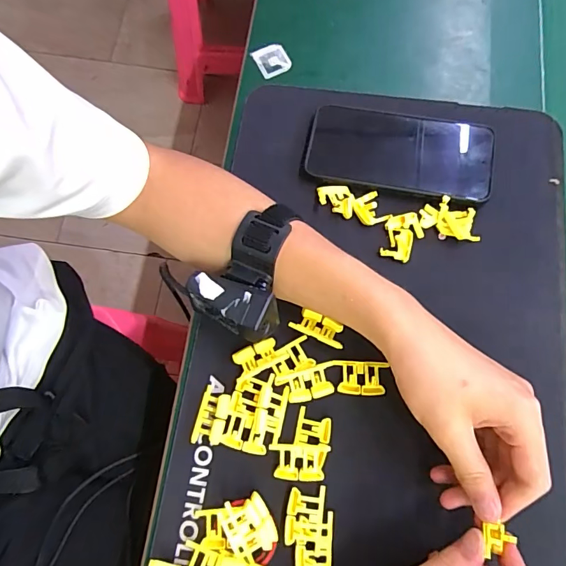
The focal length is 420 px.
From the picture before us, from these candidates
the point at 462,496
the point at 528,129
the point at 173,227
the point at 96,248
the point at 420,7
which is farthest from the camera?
the point at 96,248

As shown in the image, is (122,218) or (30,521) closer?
(122,218)

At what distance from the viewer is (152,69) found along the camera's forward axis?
1308 millimetres

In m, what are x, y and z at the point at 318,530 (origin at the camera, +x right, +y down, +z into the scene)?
(0.025, 0.177, 0.303)

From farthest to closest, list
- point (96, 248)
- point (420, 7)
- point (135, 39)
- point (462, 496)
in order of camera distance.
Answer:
1. point (135, 39)
2. point (96, 248)
3. point (420, 7)
4. point (462, 496)

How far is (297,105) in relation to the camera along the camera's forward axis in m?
0.409

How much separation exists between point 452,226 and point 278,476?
24.9 cm

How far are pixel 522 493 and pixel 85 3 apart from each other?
167.6cm

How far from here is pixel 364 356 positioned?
0.342m

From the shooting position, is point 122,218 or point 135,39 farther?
point 135,39

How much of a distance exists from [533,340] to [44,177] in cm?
37.5

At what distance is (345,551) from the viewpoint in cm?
30.5

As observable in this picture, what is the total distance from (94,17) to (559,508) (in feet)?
5.360

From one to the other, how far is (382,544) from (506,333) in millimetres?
187

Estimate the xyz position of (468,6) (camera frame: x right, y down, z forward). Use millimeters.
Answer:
(199, -296, 455)

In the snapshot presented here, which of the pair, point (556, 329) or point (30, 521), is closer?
point (556, 329)

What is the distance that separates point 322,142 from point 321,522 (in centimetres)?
31.6

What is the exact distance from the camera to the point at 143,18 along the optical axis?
1328mm

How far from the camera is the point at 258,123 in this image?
0.407m

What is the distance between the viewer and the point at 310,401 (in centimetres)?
33.2

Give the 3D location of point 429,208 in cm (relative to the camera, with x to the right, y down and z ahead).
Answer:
(12.7, -6.5, 36.9)

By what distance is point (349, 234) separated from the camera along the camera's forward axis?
374 mm

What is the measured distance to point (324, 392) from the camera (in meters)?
0.332
